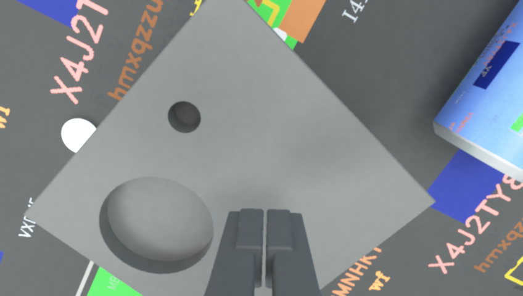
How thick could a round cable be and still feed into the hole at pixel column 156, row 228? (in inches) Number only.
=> 1.6
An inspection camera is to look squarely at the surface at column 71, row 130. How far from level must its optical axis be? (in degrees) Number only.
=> 90
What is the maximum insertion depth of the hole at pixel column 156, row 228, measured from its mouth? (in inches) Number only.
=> 0.3
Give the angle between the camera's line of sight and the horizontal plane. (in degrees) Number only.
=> 69
